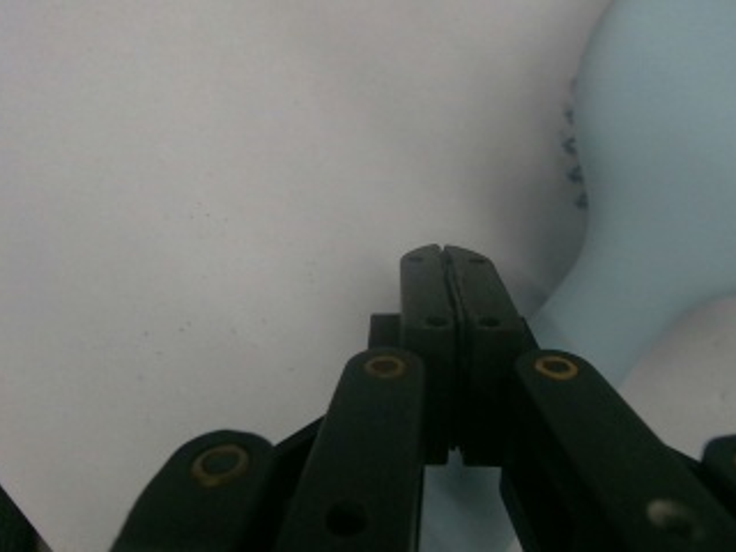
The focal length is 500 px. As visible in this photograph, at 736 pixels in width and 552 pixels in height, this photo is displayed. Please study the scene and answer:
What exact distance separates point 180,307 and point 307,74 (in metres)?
0.07

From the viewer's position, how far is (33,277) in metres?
0.14

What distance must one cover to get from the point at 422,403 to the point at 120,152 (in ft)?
0.37

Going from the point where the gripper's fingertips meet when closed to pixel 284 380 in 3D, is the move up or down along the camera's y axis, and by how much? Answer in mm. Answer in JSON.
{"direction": "down", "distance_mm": 19}

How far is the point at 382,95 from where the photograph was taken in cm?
12.9

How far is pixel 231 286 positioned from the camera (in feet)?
0.42

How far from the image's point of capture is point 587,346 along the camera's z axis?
3.51 inches

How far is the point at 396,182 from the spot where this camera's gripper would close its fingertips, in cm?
3.5

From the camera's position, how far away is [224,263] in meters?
0.13

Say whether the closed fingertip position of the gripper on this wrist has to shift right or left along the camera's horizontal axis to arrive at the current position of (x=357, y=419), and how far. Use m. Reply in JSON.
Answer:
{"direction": "left", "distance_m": 0.018}

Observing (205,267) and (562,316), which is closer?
(562,316)

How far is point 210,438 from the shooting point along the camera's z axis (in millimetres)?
62

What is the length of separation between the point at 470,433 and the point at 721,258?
0.167ft

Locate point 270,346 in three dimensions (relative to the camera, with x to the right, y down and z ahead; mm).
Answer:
(-24, 17, 127)

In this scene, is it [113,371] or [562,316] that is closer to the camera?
[562,316]

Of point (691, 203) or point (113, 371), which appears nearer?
point (691, 203)

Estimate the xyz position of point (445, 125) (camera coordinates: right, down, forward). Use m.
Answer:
(0.020, -0.038, 0.126)

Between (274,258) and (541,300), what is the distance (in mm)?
67

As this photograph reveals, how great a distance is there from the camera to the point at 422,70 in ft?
0.42

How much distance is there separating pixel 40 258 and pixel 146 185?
33 millimetres

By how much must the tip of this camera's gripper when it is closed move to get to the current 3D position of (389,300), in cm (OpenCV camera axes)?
(-1.1, -0.1, 1.3)

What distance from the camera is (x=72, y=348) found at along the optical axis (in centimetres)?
13.2

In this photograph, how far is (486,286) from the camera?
0.287ft

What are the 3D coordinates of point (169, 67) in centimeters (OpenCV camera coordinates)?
(-5.2, -5.5, 13.6)
